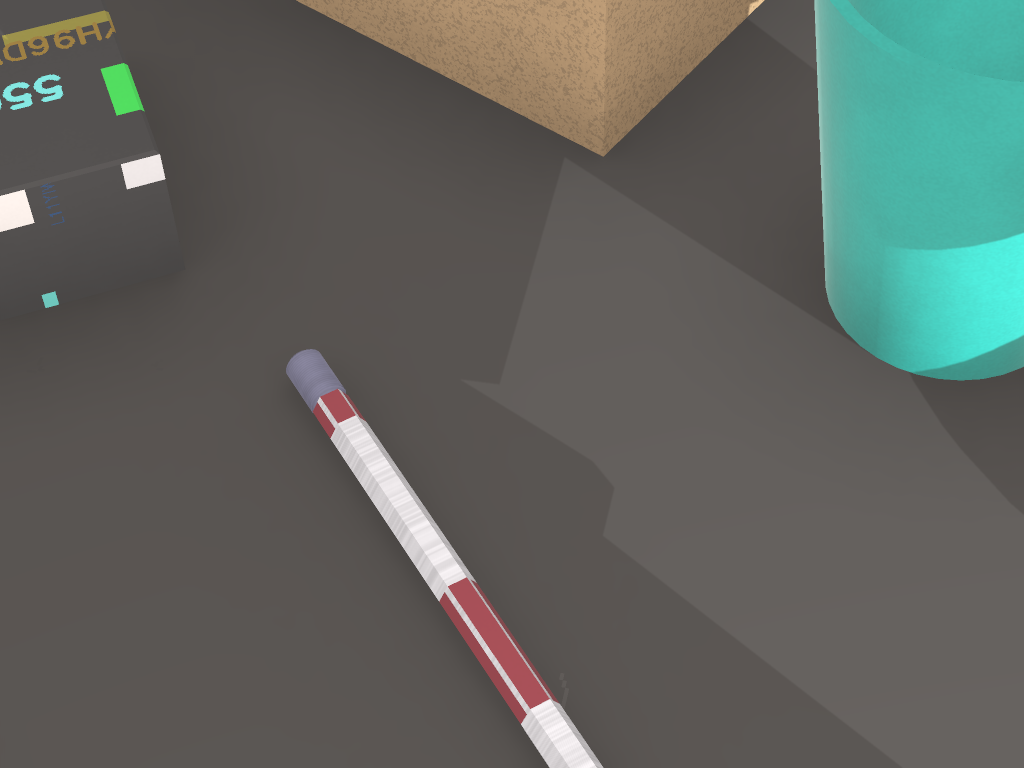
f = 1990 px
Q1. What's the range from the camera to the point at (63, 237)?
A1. 42.6 cm

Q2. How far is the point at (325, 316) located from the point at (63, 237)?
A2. 5.9 cm

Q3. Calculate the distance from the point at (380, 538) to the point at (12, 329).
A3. 10.1 cm

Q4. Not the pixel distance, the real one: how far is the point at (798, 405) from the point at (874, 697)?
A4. 7.1 cm

